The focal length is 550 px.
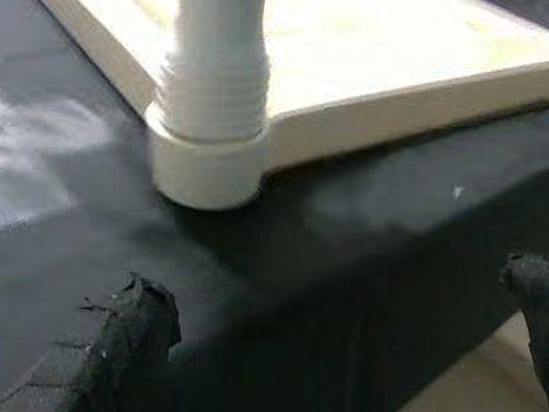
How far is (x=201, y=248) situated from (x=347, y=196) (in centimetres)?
7.1

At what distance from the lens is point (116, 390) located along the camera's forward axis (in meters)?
0.076

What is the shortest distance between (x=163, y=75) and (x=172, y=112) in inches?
0.52

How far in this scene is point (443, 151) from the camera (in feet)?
0.897

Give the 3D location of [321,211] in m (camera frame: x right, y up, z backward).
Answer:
(0.019, -0.002, -0.221)

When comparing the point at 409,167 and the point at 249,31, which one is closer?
the point at 249,31

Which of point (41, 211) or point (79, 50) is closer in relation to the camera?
point (41, 211)

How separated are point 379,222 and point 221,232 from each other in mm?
67

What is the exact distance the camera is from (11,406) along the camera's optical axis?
0.065 meters

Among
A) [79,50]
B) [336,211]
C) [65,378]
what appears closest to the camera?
[65,378]

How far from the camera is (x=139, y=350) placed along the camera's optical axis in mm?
84

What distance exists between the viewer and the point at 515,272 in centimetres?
10.2

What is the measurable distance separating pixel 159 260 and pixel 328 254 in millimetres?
62

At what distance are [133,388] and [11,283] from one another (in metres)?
0.104

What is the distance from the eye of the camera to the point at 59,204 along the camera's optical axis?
0.198 metres

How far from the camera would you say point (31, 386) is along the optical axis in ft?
0.224

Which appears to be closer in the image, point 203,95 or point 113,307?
point 113,307

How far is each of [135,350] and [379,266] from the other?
13.9 cm

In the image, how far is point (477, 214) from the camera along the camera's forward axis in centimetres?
24.4

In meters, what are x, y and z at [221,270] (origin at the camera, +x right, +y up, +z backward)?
(-0.018, -0.022, -0.188)

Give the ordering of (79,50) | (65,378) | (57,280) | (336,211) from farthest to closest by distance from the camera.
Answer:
(79,50) → (336,211) → (57,280) → (65,378)

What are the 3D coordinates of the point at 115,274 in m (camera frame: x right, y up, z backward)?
(-0.052, -0.022, -0.179)

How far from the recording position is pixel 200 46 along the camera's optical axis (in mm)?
185
